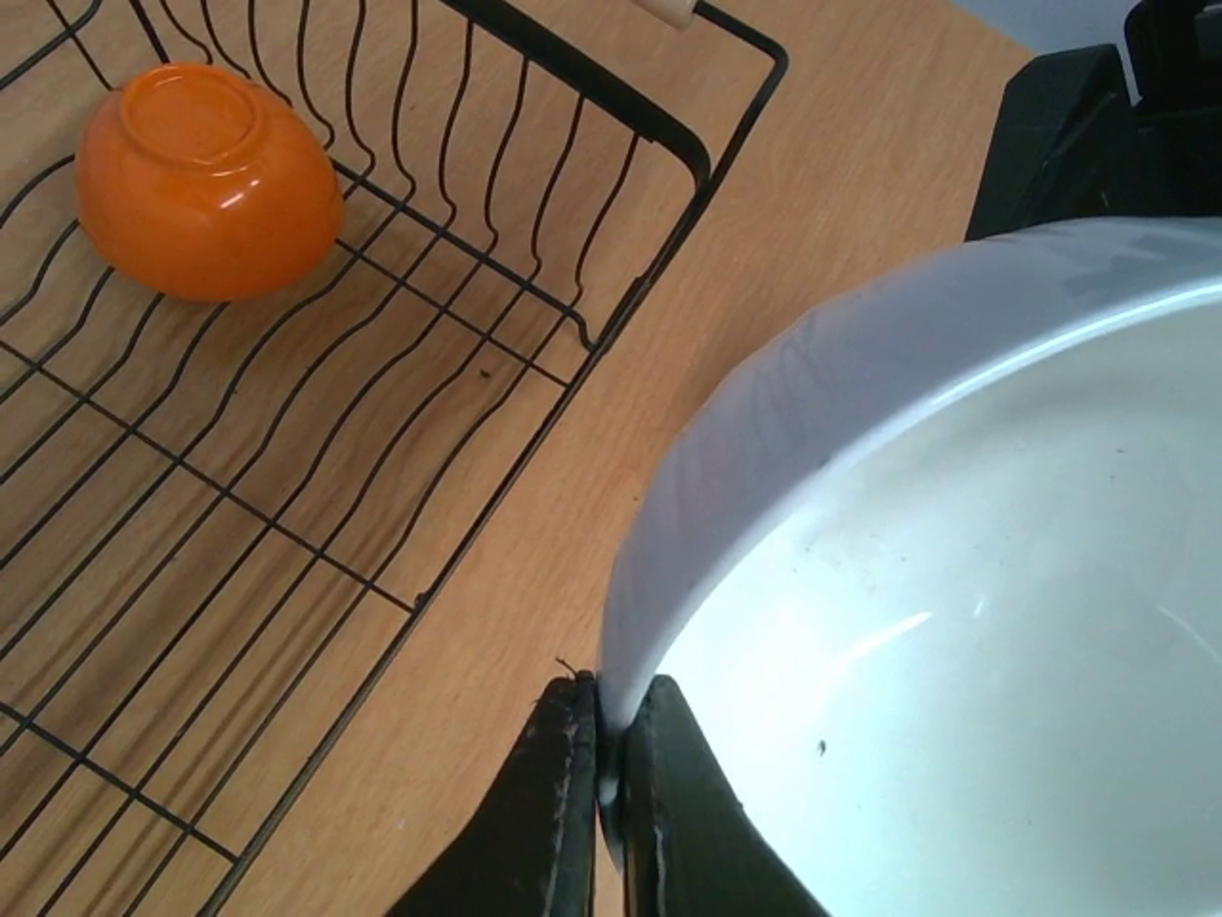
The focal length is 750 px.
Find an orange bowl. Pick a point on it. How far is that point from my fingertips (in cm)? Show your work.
Where the fingertips would meet: pixel (609, 717), depth ≈ 9.5 cm
Orange bowl: pixel (207, 182), depth ≈ 31.6 cm
Ahead = object depth - fingertip depth = 31.6 - 9.5 = 22.1 cm
Right of the fingertips ≈ -17.0 cm
Down from the fingertips ≈ -14.9 cm
Straight-line distance = √(ahead² + right² + down²) = √(22.1² + (-17.0)² + (-14.9)²) = 31.6 cm
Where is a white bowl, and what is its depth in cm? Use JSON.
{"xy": [955, 574], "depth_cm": 12.5}
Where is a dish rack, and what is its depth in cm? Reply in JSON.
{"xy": [631, 119], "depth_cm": 27.9}
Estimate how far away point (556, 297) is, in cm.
41.9
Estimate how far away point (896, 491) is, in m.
0.116
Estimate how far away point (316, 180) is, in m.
0.351
